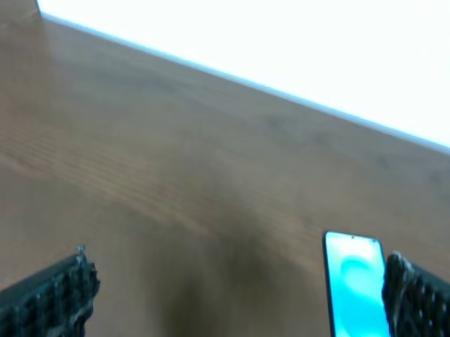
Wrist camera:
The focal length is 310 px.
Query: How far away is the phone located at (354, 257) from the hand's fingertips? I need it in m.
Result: 0.308m
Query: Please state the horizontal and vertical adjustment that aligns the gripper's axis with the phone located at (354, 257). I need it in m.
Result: right: 0.134m, down: 0.183m
